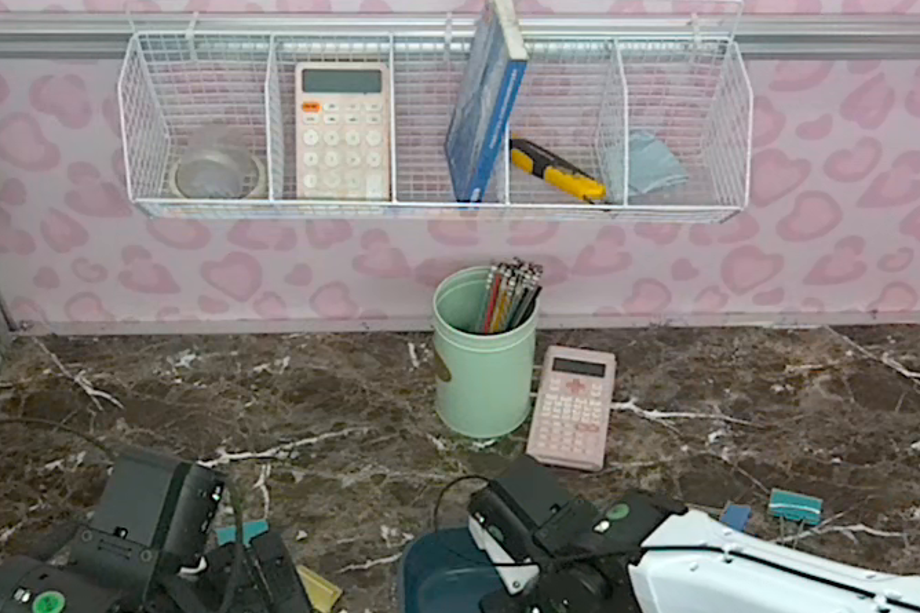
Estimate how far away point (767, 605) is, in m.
0.57
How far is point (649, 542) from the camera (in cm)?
64.6
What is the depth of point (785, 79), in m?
1.03
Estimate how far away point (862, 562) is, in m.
1.02
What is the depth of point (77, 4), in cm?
96.6
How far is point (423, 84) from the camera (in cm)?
98.4
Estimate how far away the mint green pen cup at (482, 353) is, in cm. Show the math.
True size ≈ 10.6 cm
Endpoints: (430, 353), (535, 353)
Apparent size = 535 − 430 = 105 px
Focal length ≈ 1030 px
Depth = focal length × true size ÷ apparent size = 1030 × 10.6 ÷ 105 = 104.0 cm
